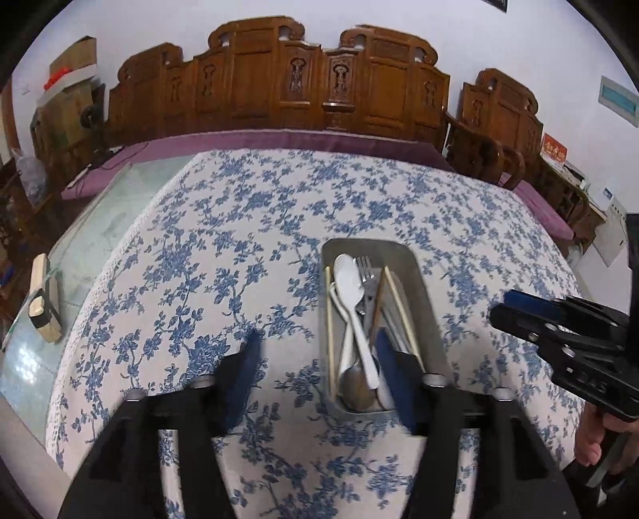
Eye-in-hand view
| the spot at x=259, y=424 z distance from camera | 204mm |
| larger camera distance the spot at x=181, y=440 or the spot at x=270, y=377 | The spot at x=270, y=377 |
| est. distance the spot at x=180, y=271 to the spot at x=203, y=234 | 79mm |
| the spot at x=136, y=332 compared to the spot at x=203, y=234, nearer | The spot at x=136, y=332 |
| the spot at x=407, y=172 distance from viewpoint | 589mm |
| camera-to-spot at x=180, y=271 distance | 321mm |
